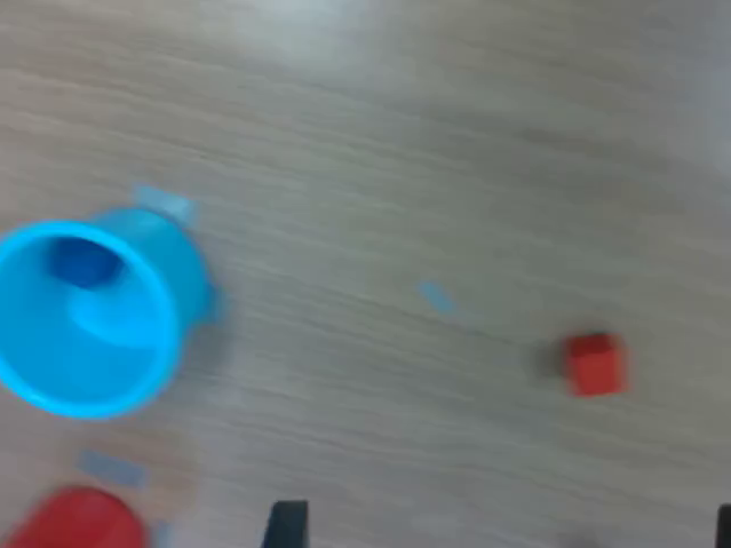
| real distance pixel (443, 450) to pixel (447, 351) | 6.5 cm. |
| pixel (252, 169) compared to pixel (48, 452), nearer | Pixel (252, 169). |
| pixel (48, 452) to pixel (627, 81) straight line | 39.8 cm. |
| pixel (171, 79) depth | 36.1 cm. |
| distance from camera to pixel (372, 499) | 43.5 cm. |
